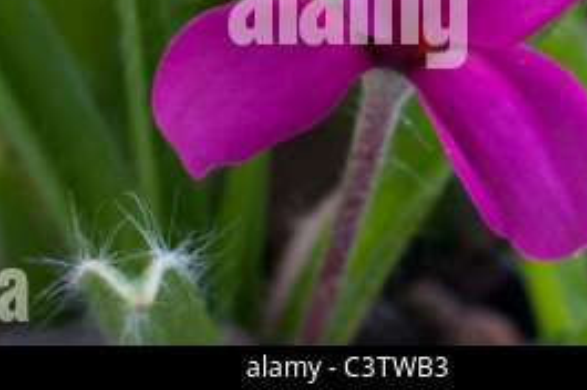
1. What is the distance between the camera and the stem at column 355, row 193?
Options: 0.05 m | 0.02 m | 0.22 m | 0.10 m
0.10 m
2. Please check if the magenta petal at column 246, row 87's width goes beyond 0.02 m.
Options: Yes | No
No
